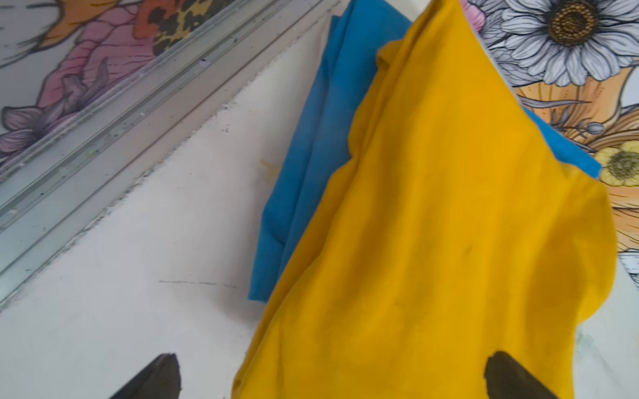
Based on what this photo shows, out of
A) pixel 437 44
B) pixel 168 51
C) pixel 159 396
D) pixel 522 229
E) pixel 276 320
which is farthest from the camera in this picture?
pixel 168 51

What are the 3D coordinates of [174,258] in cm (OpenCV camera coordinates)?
(-7.6, 2.9, 17.3)

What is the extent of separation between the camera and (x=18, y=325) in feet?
0.47

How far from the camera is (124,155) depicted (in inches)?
8.26

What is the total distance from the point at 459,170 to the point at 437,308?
69 mm

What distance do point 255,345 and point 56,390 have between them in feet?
0.29

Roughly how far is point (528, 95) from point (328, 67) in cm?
29.2

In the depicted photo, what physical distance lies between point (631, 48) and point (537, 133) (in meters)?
0.17

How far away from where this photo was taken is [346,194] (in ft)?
0.50

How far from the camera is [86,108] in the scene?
20.2 centimetres

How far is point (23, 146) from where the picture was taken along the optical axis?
0.597ft

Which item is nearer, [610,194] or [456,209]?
[456,209]

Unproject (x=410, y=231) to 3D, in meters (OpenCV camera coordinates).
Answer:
(0.045, 0.014, 0.153)

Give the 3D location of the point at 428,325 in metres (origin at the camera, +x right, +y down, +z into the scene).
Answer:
(0.053, 0.056, 0.152)

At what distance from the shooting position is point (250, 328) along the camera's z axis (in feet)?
0.61

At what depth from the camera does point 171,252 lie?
17.2 cm

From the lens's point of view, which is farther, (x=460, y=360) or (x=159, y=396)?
(x=460, y=360)

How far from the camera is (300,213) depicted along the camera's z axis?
0.17 m

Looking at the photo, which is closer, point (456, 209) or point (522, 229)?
point (456, 209)

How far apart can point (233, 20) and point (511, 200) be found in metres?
0.24

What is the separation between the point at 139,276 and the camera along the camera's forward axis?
165 millimetres

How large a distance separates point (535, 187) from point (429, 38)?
0.406ft

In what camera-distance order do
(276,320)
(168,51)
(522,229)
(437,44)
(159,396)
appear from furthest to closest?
(168,51)
(522,229)
(437,44)
(276,320)
(159,396)
